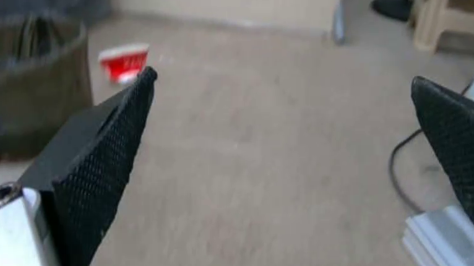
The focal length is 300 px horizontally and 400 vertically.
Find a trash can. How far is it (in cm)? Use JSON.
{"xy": [22, 85], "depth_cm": 51.8}
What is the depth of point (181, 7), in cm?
160.6
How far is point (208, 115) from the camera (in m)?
0.93
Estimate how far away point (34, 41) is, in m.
0.70
